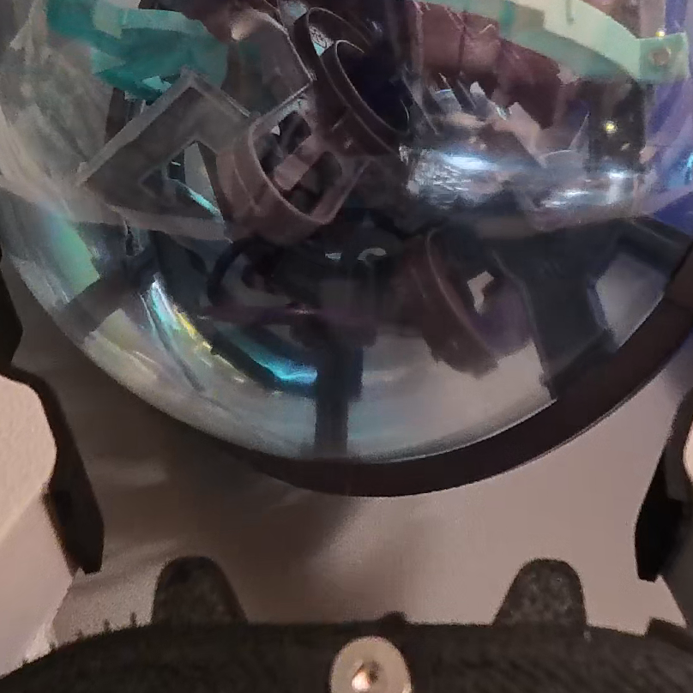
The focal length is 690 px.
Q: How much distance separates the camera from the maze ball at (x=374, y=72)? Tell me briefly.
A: Its depth is about 0.088 meters.
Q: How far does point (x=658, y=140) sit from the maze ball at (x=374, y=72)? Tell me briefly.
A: roughly 0.043 meters
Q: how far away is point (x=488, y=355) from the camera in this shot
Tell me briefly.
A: About 0.104 meters.
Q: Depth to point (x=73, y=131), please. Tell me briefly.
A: Roughly 0.099 meters from the viewpoint.
